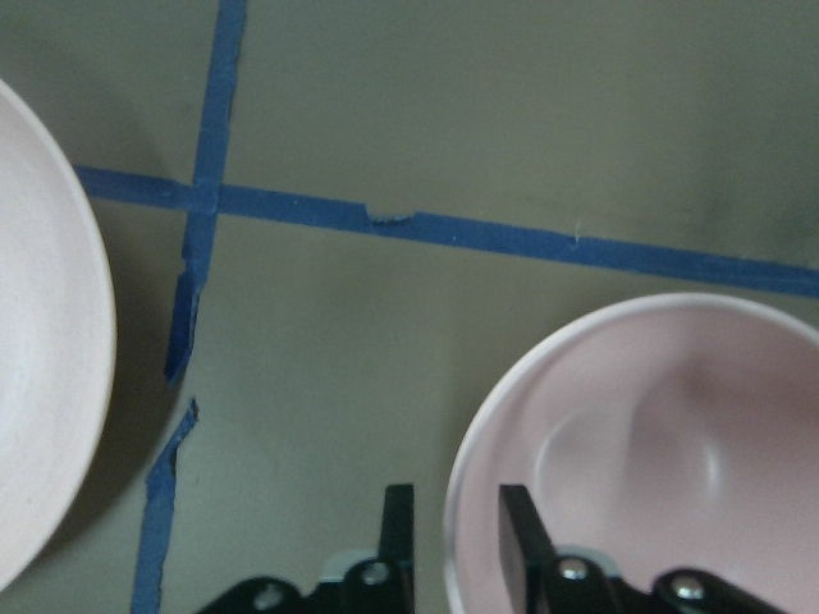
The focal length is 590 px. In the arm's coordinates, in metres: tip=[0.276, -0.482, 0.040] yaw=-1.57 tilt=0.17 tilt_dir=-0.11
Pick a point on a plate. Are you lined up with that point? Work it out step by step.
Plate: at (58, 335)
Spot straight below the gripper: (456, 522)
Offset right in the picture ≈ -0.124 m
Offset up in the picture ≈ 0.054 m
Picture right, in the arm's axes = (cos(yaw), sin(yaw)) = (cos(-1.57), sin(-1.57)) = (0.001, -1.000)
Picture up, in the arm's axes = (-sin(yaw), cos(yaw)) = (1.000, 0.001)
Move = offset right * picture right + offset up * picture up = -0.124 * (0.001, -1.000) + 0.054 * (1.000, 0.001) = (0.054, 0.124) m
New position = tip + move = (0.276, -0.482) + (0.054, 0.124) = (0.330, -0.358) m
Length of the move = sqrt(0.054^2 + 0.124^2) = 0.135 m
Lined up (within 0.02 m)? 0.135 >= 0.02, so no
